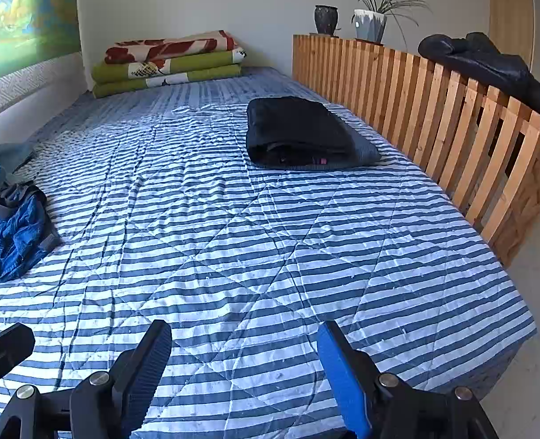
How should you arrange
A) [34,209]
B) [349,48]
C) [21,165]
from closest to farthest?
[34,209] < [21,165] < [349,48]

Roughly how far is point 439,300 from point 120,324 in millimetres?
389

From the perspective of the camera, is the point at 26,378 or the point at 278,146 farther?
the point at 278,146

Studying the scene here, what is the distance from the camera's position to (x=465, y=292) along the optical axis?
304 mm

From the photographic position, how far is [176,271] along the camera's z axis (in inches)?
12.47

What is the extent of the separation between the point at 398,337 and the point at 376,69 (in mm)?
769

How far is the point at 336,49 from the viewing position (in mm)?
917

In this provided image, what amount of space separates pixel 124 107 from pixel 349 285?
3.860 feet

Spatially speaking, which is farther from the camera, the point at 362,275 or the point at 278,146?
the point at 278,146

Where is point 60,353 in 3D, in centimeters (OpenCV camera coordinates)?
(-23.3, 14.3, 21.0)

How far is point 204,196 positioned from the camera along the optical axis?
440mm

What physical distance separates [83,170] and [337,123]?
1.984 feet

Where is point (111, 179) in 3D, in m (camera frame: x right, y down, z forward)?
(-0.314, -0.088, 0.481)

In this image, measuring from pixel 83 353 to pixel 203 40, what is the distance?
5.126 ft

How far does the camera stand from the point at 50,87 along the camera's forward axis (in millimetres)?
1018

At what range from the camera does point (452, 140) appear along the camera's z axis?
497mm

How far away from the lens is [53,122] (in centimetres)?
100.6

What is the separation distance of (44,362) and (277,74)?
1724mm

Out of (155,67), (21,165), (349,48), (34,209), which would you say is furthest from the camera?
(155,67)

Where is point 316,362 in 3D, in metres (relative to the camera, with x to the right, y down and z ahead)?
(0.047, 0.134, 0.233)

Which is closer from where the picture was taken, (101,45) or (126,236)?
(126,236)

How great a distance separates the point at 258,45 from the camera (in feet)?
5.50

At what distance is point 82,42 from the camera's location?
128.0 cm
